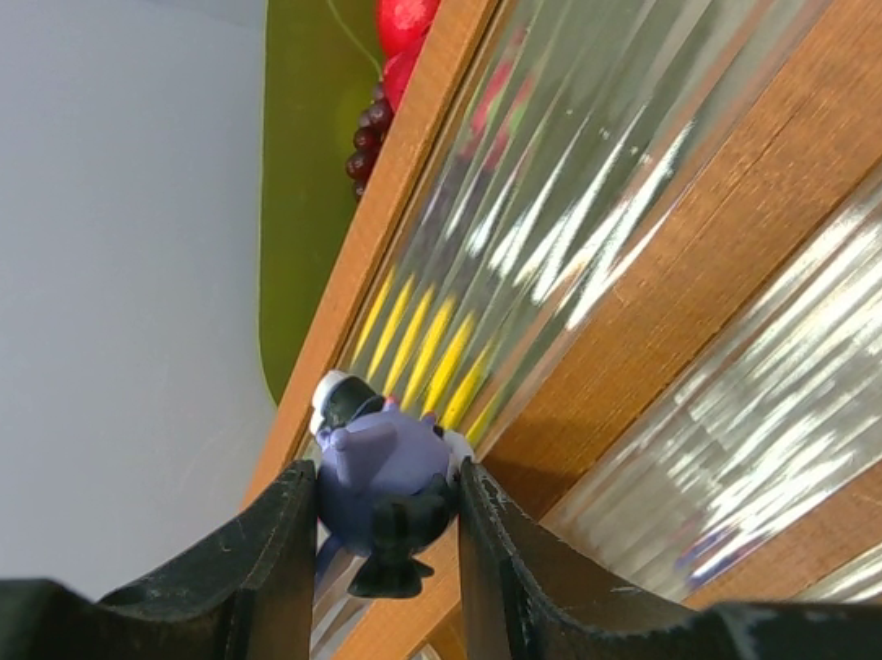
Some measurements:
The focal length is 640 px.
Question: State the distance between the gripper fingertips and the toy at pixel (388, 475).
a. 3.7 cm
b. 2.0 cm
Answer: b. 2.0 cm

